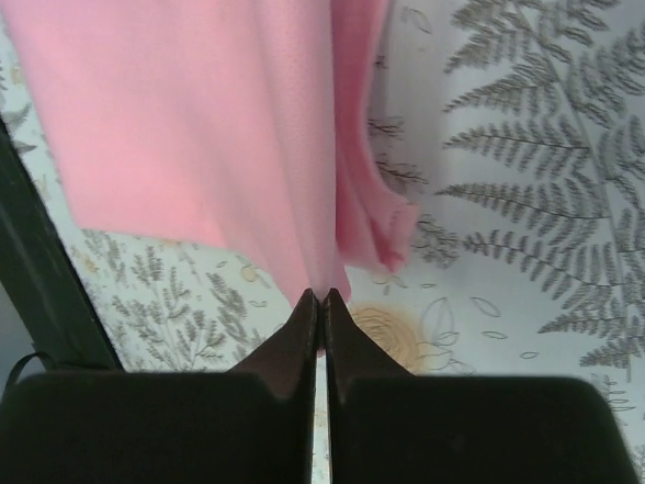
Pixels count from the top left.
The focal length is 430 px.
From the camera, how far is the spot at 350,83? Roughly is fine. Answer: Roughly 6 in.
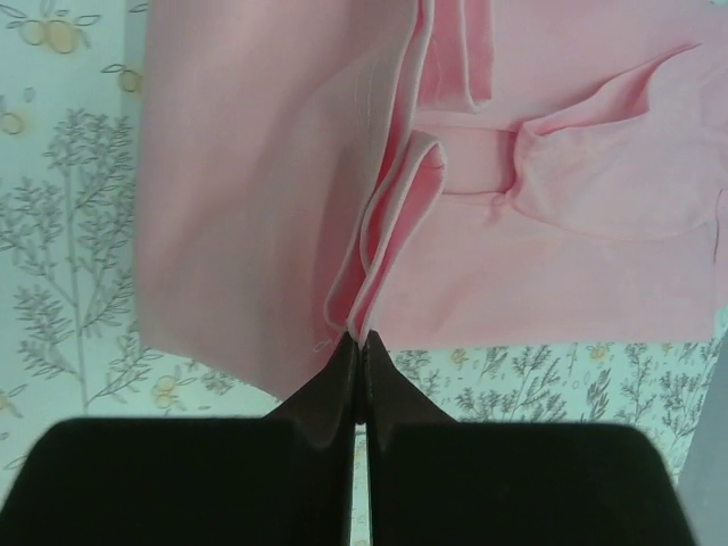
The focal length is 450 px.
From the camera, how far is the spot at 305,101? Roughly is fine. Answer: Roughly 8 in.
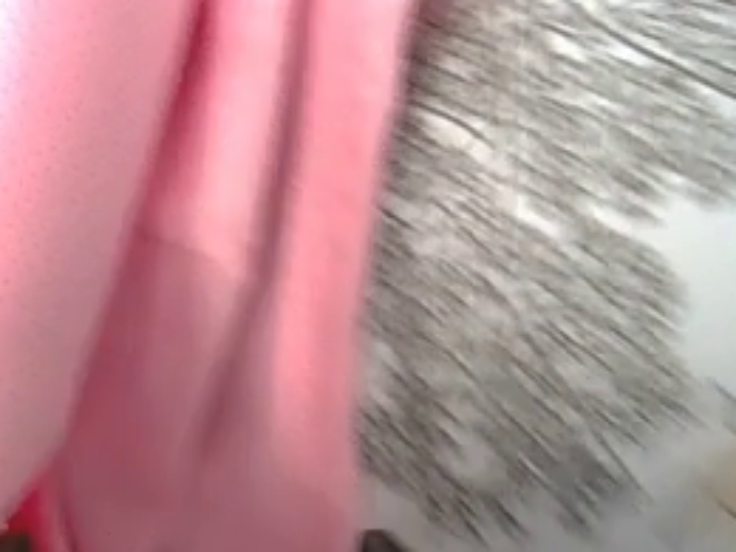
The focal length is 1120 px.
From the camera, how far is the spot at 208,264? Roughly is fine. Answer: Roughly 6 in.
